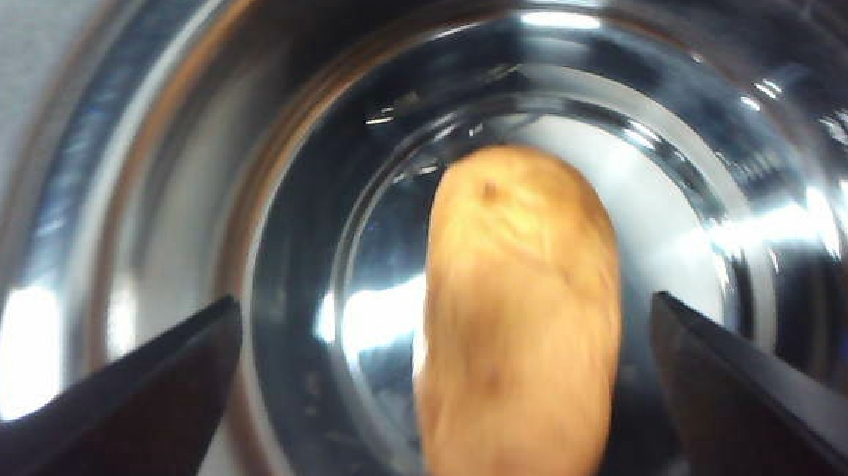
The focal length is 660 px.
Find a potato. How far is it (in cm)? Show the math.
Pixel: (523, 321)
Endpoints: (425, 320), (619, 339)
Size in the image = √((619 - 425)² + (339 - 320)²) = 195 px
True size ≈ 4.7 cm
Depth = focal length × true size / size in the image = 660 × 4.7 / 195 = 15.9 cm
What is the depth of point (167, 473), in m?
0.096
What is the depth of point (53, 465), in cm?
7.3
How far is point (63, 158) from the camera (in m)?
0.131
